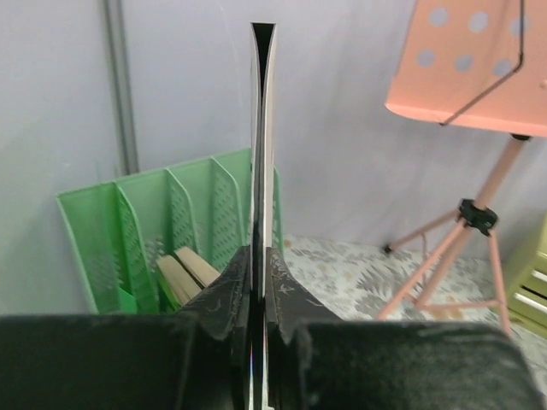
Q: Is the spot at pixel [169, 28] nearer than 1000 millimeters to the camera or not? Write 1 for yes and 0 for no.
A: 1
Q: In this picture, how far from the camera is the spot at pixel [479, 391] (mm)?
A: Close to 30 millimeters.
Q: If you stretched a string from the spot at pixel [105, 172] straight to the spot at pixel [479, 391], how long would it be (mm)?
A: About 728 millimeters.
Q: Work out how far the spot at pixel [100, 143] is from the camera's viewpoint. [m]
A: It's roughly 0.642 meters from the lens.
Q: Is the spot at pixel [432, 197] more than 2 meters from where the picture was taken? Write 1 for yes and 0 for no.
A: 0
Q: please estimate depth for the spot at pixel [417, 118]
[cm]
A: I'd estimate 43.1 centimeters.
